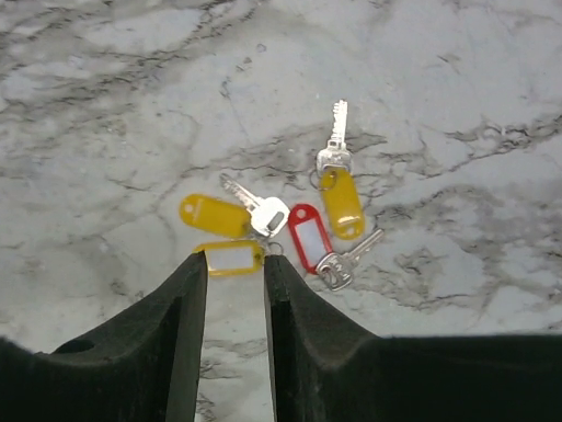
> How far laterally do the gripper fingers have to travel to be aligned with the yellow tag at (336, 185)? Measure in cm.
right: 6.2 cm
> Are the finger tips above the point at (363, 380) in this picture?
yes
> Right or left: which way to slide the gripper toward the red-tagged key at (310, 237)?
right
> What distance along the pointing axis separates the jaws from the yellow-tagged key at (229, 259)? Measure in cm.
7.6 cm
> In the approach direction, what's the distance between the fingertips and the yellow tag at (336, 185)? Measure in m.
0.110 m
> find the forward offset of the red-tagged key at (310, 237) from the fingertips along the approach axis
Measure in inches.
3.4 in
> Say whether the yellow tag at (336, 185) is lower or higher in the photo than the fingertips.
higher
